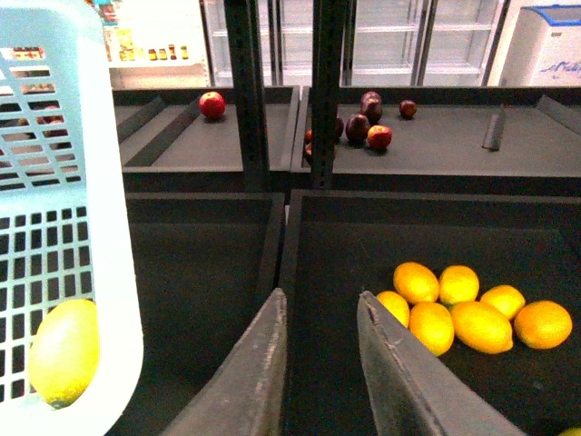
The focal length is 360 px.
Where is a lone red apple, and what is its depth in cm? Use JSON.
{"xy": [213, 104], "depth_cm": 136.9}
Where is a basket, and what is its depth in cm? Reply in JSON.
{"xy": [54, 208], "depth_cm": 36.1}
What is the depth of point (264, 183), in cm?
83.8
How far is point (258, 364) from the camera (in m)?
0.070
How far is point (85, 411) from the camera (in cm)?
14.5
